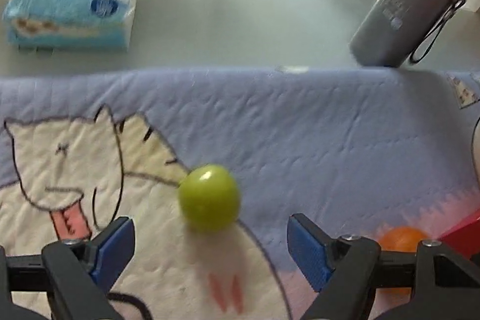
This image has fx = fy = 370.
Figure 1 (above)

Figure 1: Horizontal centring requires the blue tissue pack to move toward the right.
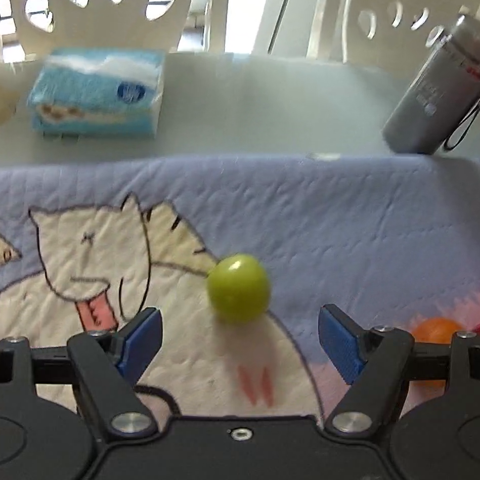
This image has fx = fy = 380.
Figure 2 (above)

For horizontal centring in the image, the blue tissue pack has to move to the right.
